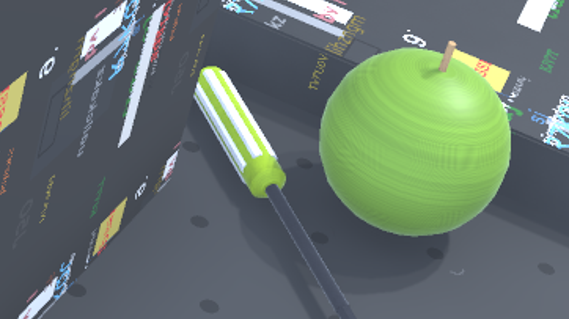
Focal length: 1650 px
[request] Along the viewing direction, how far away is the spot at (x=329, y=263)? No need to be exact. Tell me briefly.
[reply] About 52 cm.
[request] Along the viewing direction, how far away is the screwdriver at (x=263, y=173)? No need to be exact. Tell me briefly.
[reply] About 53 cm.
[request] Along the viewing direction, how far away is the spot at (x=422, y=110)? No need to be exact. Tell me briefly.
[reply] About 51 cm.
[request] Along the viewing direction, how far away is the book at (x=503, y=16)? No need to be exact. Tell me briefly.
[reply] About 63 cm.
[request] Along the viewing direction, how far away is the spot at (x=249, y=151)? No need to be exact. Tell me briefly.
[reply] About 54 cm.
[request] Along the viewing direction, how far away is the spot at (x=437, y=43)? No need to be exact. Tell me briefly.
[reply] About 60 cm.
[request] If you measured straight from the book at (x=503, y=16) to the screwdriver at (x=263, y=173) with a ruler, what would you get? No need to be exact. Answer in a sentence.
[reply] It's about 15 cm.
